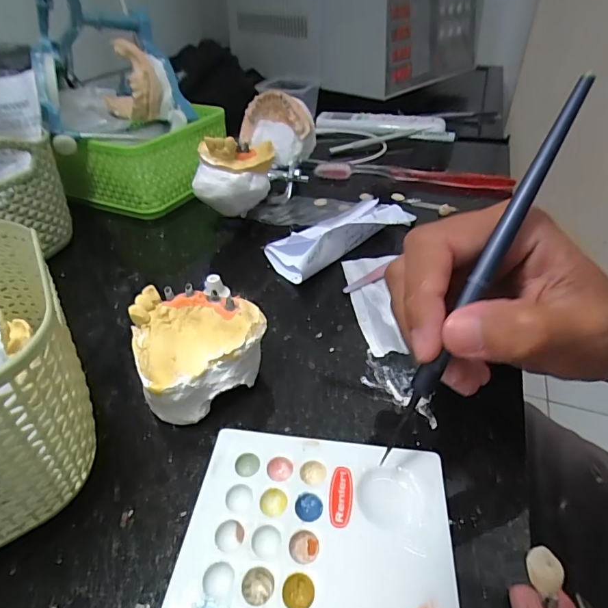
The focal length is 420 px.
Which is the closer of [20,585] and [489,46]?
[20,585]

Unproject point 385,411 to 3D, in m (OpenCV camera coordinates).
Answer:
(0.040, 0.052, 0.208)

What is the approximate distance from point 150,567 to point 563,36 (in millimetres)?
1347

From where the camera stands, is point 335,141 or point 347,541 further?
point 335,141

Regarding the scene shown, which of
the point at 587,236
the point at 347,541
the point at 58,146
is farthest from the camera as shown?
the point at 587,236

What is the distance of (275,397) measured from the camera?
0.22 m

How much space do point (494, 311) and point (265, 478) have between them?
0.11 meters

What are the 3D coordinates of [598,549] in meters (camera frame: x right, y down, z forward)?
(0.260, 0.216, 0.384)

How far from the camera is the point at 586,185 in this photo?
4.046ft

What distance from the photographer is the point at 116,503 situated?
176mm

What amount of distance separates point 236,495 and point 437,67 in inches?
31.88

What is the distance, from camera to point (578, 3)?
991 millimetres

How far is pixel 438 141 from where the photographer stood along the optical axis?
0.54 m

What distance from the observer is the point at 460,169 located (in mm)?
559

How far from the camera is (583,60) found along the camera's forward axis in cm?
107.8

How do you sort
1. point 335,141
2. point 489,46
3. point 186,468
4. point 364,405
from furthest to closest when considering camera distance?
point 489,46 > point 335,141 > point 364,405 > point 186,468

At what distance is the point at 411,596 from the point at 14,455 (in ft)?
0.44

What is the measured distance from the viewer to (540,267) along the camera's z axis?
0.541 ft

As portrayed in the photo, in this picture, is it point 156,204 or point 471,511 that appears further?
point 156,204

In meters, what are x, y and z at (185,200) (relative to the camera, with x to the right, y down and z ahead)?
(-0.110, -0.096, 0.386)

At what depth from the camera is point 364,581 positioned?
0.14 meters

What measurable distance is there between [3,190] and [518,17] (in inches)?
44.15

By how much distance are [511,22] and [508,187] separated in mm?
808
